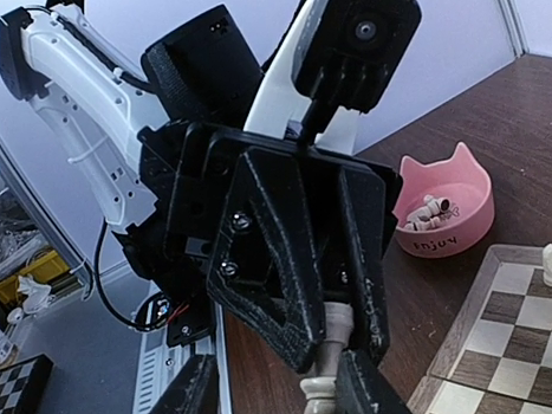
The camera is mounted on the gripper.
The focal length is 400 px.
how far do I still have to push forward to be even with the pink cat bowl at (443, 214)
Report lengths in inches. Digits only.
11.8
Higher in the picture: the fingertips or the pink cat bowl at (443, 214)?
the pink cat bowl at (443, 214)
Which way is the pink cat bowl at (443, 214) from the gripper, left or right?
right
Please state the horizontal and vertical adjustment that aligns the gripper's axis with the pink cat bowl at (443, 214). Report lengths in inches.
7.5 right / 5.6 down
